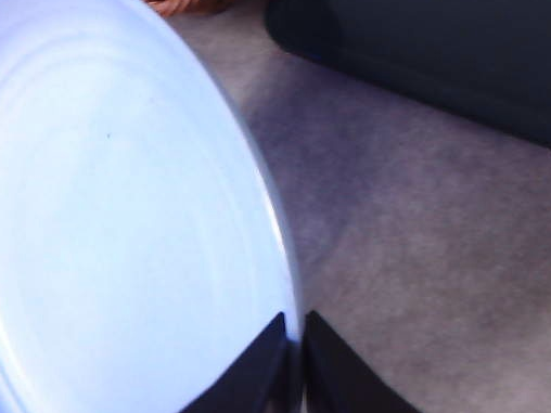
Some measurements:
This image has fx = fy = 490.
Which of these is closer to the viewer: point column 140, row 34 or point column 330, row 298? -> That's point column 140, row 34.
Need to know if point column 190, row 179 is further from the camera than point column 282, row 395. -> Yes
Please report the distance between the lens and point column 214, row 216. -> That's 5.5 inches.
